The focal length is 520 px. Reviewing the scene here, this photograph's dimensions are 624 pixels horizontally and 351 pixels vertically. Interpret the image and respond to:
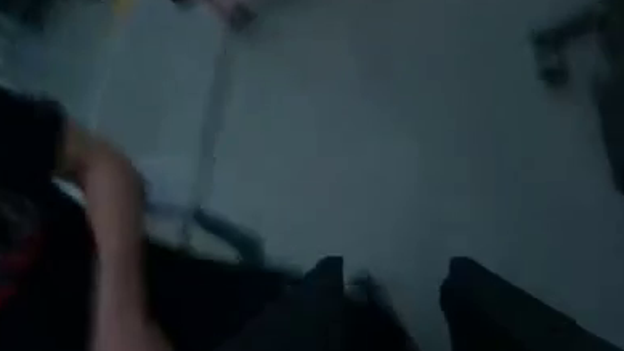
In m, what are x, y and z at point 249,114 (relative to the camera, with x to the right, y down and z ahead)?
(-0.240, -0.237, 2.071)

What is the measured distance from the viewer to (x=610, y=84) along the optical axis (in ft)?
0.618

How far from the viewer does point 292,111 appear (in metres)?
1.863

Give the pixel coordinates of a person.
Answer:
(23, 223)

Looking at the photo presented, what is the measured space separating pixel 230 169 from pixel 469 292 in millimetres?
1949

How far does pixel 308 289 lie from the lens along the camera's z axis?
3.45 inches

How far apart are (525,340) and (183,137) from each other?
7.998ft

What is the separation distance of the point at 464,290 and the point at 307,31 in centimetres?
208.8

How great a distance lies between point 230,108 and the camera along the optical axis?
7.298 feet

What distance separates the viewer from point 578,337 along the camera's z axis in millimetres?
66

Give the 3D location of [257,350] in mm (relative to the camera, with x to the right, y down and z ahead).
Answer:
(-7, 22, 67)

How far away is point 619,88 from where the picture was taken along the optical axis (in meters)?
0.184

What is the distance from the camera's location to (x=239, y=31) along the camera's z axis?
2.572 meters

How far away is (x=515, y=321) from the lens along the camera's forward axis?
2.85 inches
